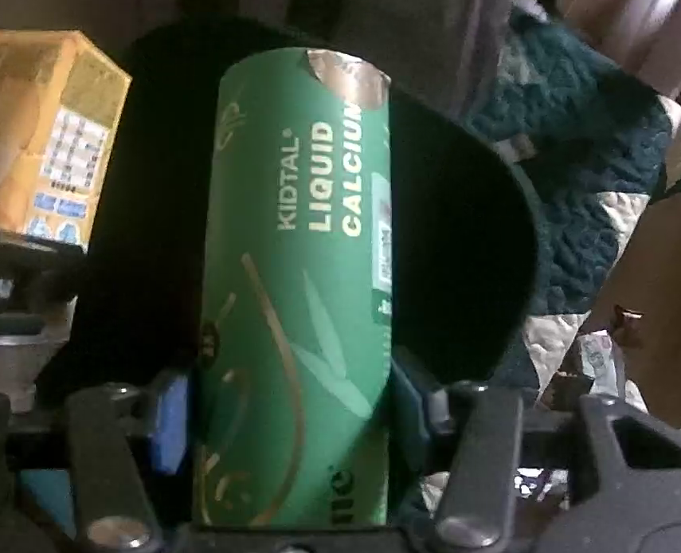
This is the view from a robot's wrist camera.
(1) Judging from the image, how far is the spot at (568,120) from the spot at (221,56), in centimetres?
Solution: 37.9 centimetres
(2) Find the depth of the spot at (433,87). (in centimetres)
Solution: 41.1 centimetres
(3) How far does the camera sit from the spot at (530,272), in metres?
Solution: 0.209 metres
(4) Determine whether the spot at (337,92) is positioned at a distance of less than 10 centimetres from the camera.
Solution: no
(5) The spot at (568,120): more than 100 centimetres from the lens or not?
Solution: no
